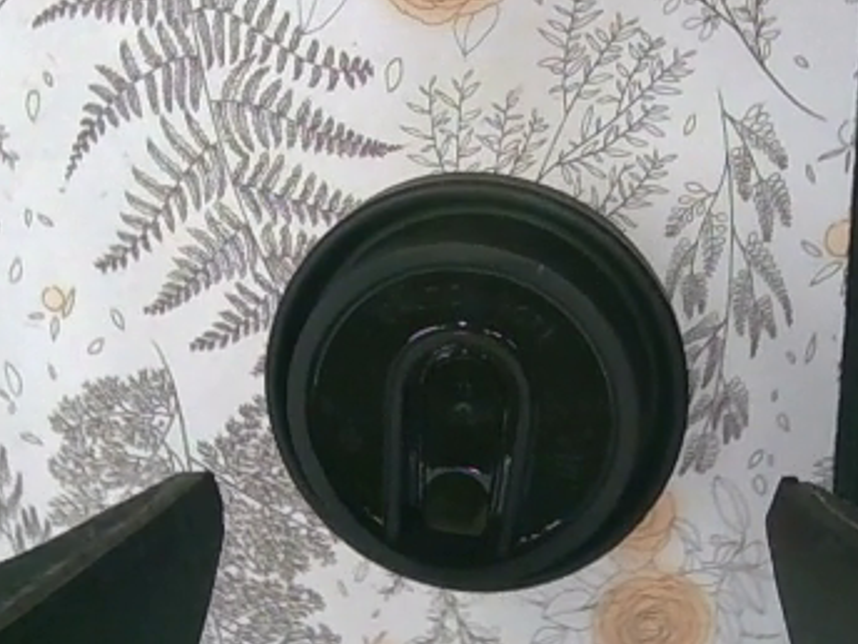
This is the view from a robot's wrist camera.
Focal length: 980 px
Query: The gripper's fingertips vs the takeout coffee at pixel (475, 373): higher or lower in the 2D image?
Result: Lower.
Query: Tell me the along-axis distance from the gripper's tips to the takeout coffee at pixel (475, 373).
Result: Approximately 4.0 cm.
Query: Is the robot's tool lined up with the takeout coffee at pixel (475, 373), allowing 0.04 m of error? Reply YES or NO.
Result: YES
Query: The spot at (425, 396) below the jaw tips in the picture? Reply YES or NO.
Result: NO.
